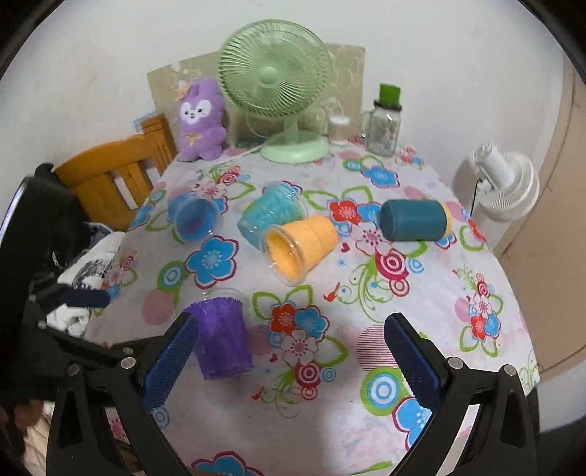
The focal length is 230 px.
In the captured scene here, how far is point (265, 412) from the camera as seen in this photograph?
0.186 meters

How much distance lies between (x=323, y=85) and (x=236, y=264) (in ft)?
1.137

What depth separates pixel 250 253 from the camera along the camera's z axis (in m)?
0.321

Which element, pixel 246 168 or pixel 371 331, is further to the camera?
pixel 246 168

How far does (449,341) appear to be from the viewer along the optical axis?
8.39 inches

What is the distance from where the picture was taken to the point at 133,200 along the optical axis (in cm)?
68.7

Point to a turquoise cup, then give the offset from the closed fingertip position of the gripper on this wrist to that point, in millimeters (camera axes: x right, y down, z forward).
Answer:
(271, 212), offset (-26, -85, 160)

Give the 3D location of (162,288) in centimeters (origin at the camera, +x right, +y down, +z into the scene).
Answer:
(-18.7, 5.5, 28.6)

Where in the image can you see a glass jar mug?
(385, 128)

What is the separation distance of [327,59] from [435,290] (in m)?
0.408

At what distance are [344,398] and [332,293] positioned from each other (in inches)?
5.09

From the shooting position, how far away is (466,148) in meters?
0.583

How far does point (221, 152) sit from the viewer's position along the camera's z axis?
534 mm

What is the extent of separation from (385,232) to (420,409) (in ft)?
0.827

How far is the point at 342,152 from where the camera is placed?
0.513 m

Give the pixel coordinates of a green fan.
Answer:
(275, 73)

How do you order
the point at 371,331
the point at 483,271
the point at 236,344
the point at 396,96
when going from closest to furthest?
the point at 236,344 → the point at 371,331 → the point at 483,271 → the point at 396,96

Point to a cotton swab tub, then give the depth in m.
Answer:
(339,130), 0.510 m

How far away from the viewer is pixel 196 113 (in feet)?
1.464

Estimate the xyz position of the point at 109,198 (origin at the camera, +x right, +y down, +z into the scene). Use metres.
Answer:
(-0.704, -0.203, 0.649)

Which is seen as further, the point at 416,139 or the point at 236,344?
the point at 416,139

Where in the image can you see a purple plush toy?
[201, 117]

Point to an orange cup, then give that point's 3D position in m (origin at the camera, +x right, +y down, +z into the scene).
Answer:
[299,244], at (0.008, -0.007, 0.240)
